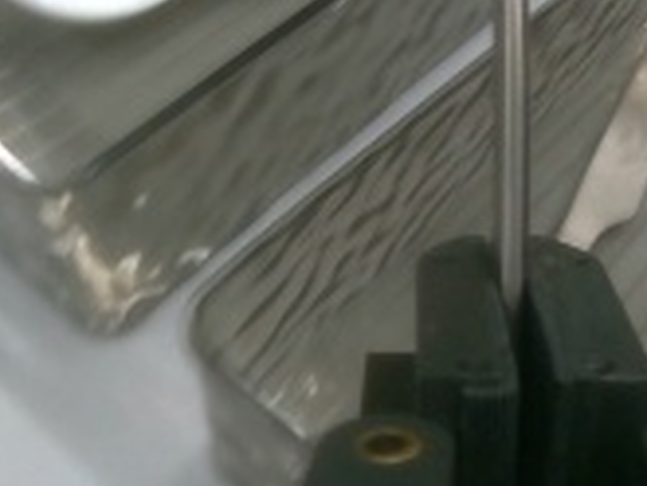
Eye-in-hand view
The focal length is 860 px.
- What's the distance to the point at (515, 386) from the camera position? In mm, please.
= 73
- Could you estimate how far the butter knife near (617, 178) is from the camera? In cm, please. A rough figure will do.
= 27
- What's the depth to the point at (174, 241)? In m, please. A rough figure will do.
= 0.22
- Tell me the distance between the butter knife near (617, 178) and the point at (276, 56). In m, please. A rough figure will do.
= 0.13
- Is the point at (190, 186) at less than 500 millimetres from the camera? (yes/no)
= Yes.
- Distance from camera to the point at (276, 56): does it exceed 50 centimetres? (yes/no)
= No.
